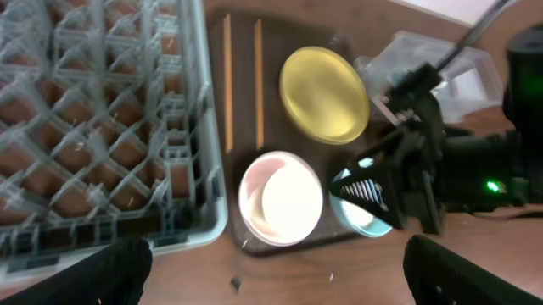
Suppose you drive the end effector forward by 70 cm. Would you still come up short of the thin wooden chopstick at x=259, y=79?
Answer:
no
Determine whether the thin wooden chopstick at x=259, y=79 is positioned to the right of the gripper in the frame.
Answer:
no
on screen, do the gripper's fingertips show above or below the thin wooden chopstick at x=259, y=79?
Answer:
below
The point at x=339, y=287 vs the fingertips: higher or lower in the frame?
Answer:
lower
